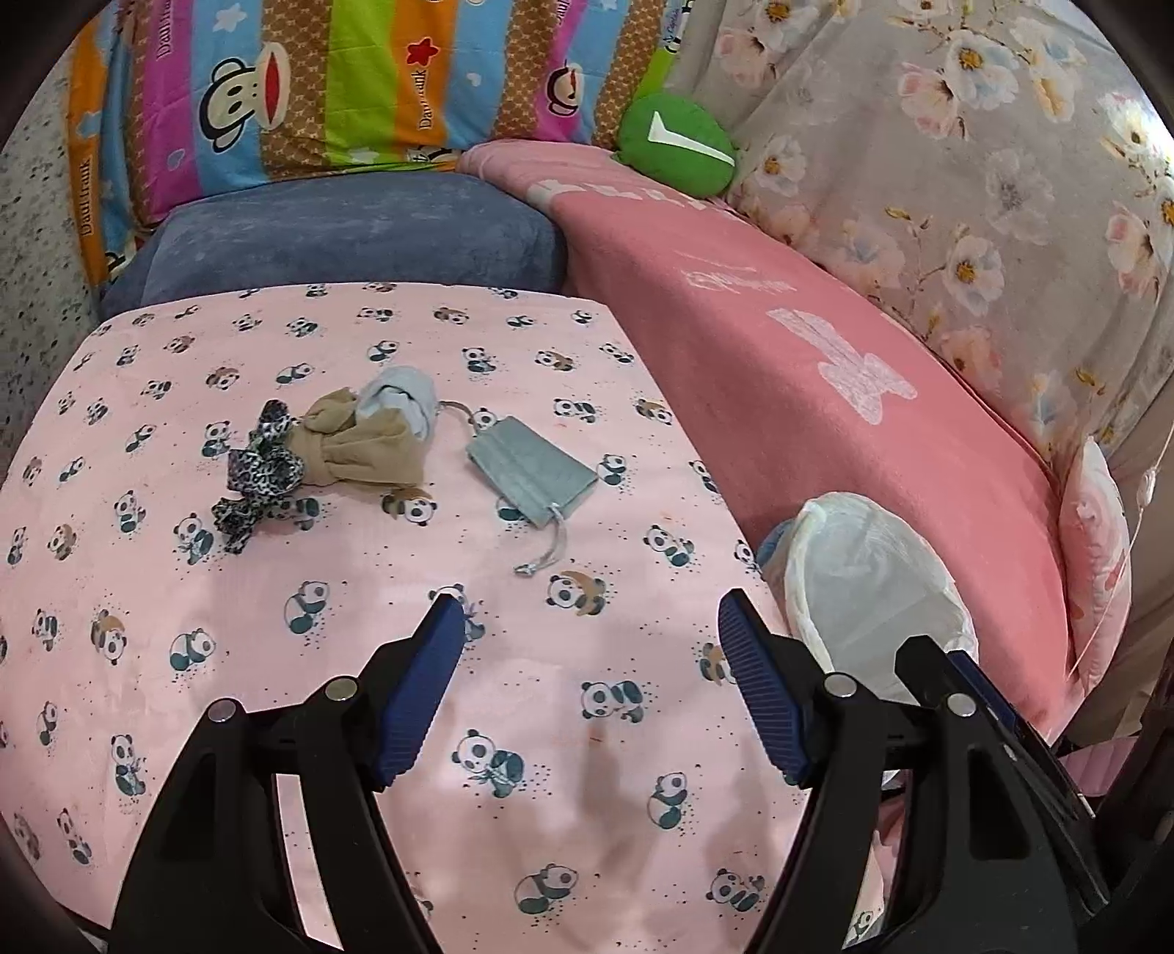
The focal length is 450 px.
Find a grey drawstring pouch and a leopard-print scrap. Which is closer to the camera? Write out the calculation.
Grey drawstring pouch: pixel (531, 470), depth ≈ 29.0 cm
Leopard-print scrap: pixel (261, 478), depth ≈ 19.6 cm
Comparison: 19.6 < 29.0
Closer to the camera: leopard-print scrap
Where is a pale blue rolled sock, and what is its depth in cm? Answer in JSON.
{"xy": [400, 401], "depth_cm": 25.2}
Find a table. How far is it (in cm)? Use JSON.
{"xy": [310, 661], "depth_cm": 18.5}
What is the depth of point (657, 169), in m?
1.026
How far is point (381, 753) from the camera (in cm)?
6.2
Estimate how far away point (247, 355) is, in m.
0.303
